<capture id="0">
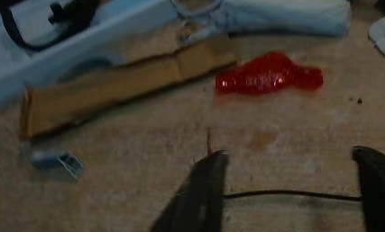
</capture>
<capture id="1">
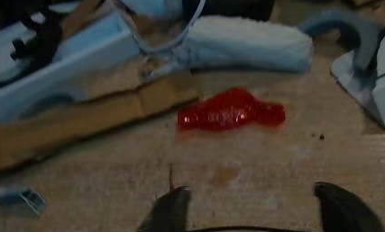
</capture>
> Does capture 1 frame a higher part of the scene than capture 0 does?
yes
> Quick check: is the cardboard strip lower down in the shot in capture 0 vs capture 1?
no
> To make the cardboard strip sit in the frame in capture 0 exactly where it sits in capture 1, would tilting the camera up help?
yes
